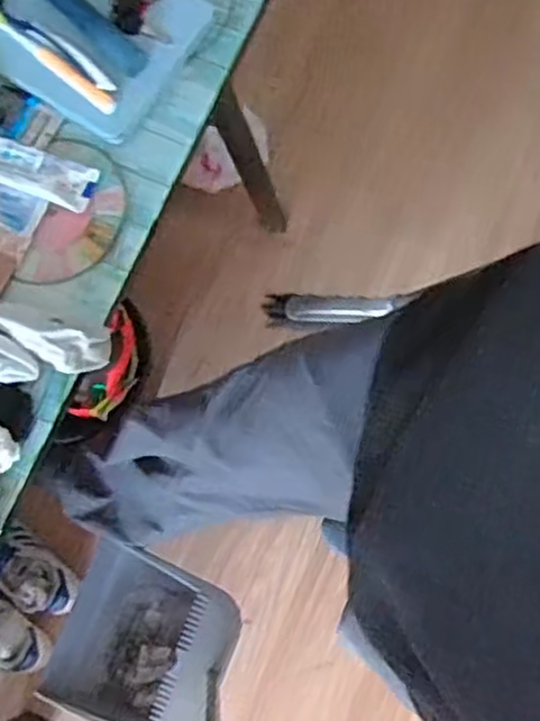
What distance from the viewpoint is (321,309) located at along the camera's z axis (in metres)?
1.315

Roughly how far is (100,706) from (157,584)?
0.616 ft

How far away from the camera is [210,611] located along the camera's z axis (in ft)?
3.868

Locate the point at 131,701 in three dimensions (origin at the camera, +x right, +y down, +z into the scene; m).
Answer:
(-0.203, 0.504, 1.179)

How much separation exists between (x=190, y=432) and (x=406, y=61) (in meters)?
1.433

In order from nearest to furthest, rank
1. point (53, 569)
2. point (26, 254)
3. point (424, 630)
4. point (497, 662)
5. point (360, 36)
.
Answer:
point (497, 662) < point (424, 630) < point (26, 254) < point (53, 569) < point (360, 36)

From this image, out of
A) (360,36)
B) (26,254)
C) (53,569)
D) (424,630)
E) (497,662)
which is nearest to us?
(497,662)

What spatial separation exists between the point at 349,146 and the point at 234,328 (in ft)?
2.412

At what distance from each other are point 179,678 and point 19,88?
32.85 inches

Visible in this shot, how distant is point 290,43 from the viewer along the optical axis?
75.34 inches

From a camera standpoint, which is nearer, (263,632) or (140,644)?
(140,644)

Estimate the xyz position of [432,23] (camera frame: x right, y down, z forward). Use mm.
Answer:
(397, -823, 1884)

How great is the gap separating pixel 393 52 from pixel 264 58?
0.321 m

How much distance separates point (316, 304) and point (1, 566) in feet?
2.294

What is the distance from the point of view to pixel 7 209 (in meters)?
0.816

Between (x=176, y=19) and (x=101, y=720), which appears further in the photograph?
(x=101, y=720)

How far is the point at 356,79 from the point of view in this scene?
1.966m

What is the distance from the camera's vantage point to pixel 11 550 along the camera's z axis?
1.382 m

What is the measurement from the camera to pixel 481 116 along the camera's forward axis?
6.539ft

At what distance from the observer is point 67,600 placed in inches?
55.18

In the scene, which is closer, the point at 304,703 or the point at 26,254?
the point at 26,254

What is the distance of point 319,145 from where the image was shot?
202.8 centimetres

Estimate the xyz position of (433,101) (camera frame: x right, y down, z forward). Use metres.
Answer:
(0.421, -0.664, 1.987)
